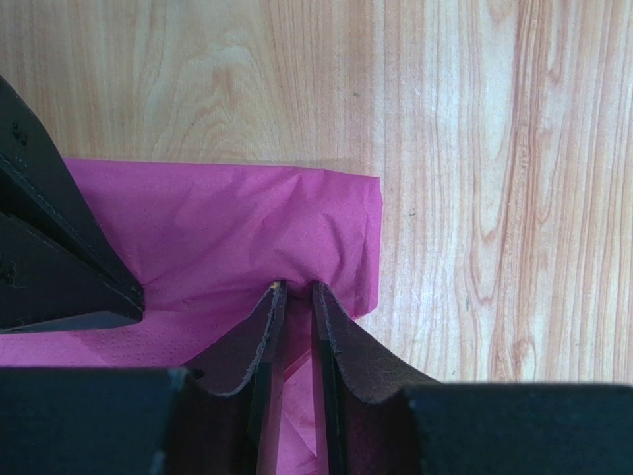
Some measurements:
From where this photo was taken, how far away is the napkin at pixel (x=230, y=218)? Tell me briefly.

0.149 m.

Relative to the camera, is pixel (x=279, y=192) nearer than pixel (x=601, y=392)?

no

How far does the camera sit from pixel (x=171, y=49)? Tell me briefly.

Somewhere near 0.140 m.

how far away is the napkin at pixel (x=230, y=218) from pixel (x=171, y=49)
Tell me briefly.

roughly 0.059 m

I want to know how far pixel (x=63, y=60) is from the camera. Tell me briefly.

It's 0.137 m away.

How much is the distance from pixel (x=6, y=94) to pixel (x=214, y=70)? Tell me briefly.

Roughly 0.066 m.

